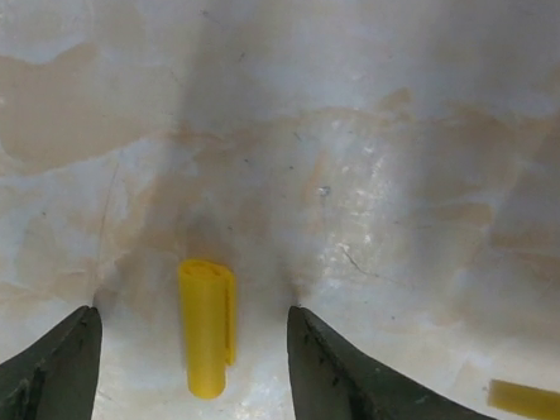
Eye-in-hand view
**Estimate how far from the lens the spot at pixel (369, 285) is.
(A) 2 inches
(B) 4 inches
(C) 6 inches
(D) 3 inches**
(C)

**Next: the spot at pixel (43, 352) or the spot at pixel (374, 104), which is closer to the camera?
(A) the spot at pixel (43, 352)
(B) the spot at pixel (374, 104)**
(A)

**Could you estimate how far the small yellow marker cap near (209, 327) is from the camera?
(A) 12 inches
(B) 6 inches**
(B)

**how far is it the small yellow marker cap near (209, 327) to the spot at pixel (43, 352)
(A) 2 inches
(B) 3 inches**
(A)

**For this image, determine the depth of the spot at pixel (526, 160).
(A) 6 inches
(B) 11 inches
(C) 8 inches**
(A)

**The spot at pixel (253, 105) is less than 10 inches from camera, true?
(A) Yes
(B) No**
(A)

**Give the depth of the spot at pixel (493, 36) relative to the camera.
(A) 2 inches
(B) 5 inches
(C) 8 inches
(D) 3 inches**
(B)

